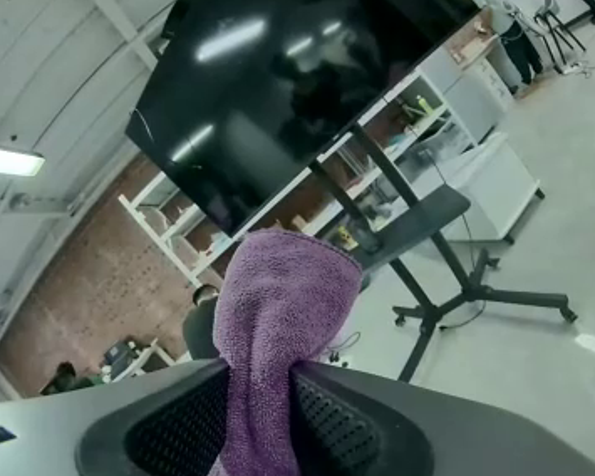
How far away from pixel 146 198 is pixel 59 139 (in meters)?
1.079

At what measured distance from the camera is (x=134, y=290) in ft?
8.687

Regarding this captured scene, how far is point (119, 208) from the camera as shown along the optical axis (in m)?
2.556

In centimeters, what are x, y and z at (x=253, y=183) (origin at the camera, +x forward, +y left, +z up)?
(94.0, 16.4, 20.9)

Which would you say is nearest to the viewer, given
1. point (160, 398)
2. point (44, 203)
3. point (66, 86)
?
point (160, 398)

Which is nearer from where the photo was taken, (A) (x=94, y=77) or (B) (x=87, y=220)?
(A) (x=94, y=77)

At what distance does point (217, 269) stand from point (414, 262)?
2029 mm

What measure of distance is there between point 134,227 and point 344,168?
2540 mm

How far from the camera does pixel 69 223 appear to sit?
236.4 cm

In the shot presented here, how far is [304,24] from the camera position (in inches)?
25.33

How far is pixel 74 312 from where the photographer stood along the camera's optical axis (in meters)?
2.529

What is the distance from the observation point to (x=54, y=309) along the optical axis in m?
2.480

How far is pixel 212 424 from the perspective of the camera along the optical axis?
89mm

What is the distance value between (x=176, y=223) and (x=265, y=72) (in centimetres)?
166.1

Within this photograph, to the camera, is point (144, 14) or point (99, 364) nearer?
point (144, 14)

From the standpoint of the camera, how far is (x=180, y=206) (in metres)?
2.601

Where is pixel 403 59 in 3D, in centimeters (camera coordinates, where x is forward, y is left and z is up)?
(64.6, -32.9, 52.7)

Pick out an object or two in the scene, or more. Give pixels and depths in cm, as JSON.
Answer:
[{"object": "cloth", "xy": [270, 409], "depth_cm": 9.5}]
